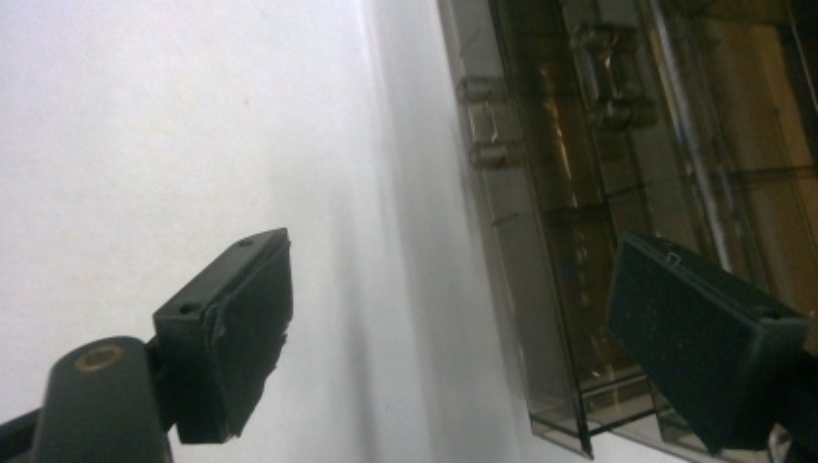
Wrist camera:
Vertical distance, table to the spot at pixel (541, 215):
4.6 cm
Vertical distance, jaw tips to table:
7.7 cm
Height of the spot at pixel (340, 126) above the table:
0.0 cm
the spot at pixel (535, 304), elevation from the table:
2.4 cm
